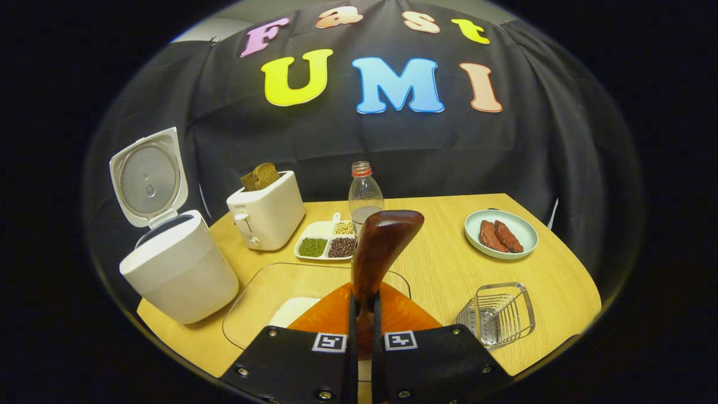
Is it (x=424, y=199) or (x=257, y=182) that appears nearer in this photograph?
(x=257, y=182)

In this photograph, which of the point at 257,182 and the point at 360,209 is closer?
the point at 360,209

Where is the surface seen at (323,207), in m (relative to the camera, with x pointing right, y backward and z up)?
(-0.125, -0.659, -0.022)

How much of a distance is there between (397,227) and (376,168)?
68.1cm

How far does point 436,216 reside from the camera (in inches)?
20.51

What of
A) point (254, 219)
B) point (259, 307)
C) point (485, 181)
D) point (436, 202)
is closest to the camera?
point (259, 307)

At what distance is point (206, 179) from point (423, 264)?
3.572ft

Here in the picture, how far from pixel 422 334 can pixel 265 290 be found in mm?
355

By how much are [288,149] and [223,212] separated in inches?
22.16

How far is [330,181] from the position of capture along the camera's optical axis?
2.565 ft

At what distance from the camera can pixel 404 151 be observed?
2.295ft

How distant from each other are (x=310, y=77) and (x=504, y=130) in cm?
87.5

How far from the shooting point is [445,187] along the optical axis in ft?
2.401

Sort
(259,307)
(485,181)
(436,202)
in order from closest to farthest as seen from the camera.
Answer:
(259,307)
(436,202)
(485,181)

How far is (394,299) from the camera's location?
10.7cm

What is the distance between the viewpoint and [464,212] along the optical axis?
51.6 cm

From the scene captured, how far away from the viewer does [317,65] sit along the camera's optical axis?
581 millimetres

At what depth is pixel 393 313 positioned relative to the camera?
0.090 meters

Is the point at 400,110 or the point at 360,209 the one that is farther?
the point at 400,110

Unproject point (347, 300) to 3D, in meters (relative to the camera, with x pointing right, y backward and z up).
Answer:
(-0.008, -0.108, -0.073)

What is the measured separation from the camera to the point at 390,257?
9.0 centimetres

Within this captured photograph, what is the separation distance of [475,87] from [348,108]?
0.564 metres

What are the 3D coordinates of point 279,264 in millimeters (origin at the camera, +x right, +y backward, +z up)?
(-186, -390, -164)
